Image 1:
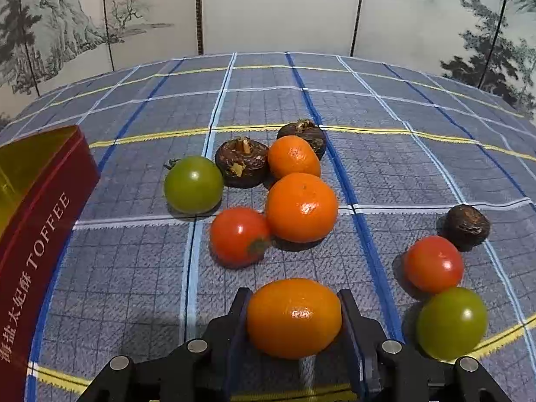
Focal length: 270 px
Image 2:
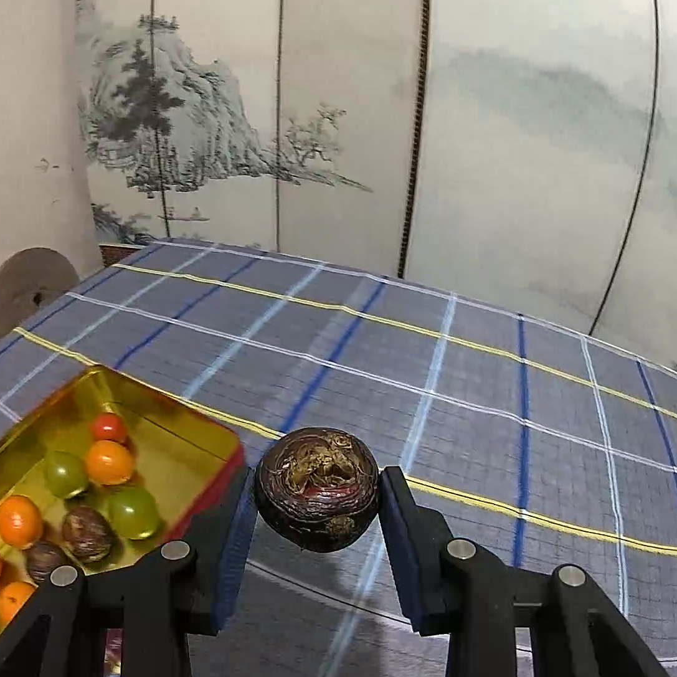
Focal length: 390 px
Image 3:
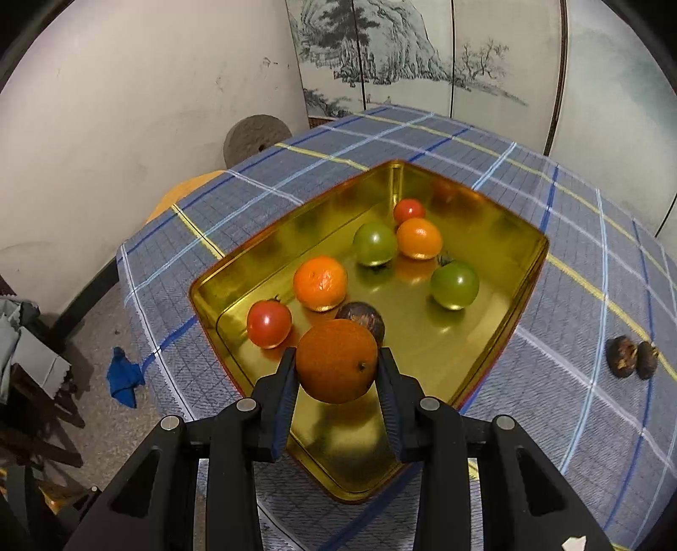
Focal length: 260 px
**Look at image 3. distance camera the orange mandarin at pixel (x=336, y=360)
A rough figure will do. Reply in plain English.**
Estimated at 0.11 metres.

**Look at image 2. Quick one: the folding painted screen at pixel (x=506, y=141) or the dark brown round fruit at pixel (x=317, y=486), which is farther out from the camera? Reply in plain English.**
The folding painted screen is further.

